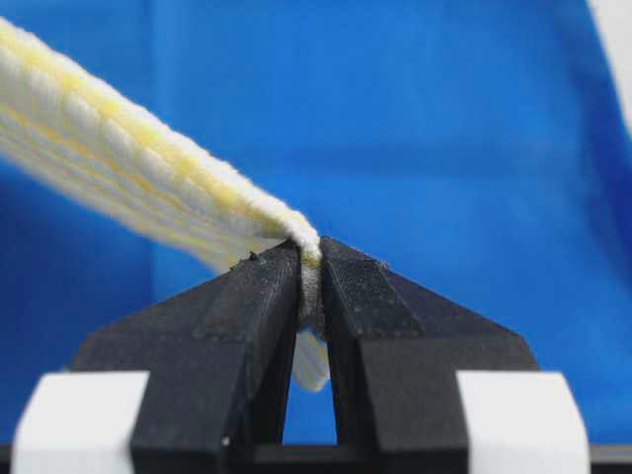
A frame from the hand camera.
The z-distance from the camera to the surface at x=568, y=21 is 0.42 m.
Out of the surface at x=281, y=355 and the surface at x=577, y=136, closest to the camera is the surface at x=281, y=355.
In camera coordinates, the surface at x=233, y=140 has a depth of 0.35 m.
The surface at x=564, y=376 lies at roughly 0.33 m from the camera.
